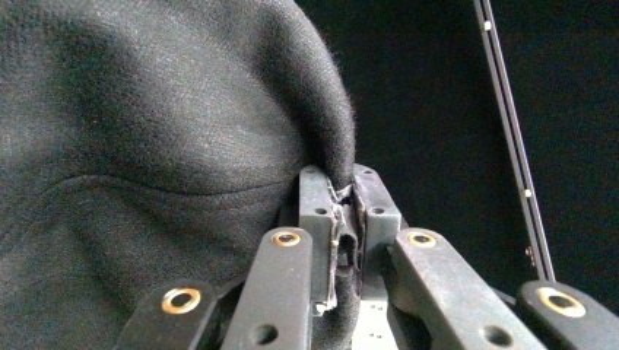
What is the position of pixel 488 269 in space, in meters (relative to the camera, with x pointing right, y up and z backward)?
(0.590, -0.310, -1.040)

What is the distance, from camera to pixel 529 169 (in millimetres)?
907

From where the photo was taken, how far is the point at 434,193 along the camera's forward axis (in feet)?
3.481

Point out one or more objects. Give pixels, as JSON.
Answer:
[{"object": "fabric", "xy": [145, 146]}]

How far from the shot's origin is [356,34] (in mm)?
1046

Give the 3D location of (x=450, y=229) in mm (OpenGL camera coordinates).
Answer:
(475, -184, -1067)

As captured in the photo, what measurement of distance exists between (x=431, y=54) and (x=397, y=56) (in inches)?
4.00

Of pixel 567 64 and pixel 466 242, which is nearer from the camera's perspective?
pixel 567 64

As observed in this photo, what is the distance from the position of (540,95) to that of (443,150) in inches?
11.57

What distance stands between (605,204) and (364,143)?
690mm

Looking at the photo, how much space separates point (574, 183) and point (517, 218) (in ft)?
0.570

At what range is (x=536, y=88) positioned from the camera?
86.4cm

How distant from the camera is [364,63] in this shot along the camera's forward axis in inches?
41.57

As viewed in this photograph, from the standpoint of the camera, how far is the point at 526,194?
923mm

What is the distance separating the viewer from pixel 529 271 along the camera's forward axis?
977 mm

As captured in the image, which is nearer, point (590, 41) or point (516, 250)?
point (590, 41)

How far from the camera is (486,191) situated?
0.989 meters
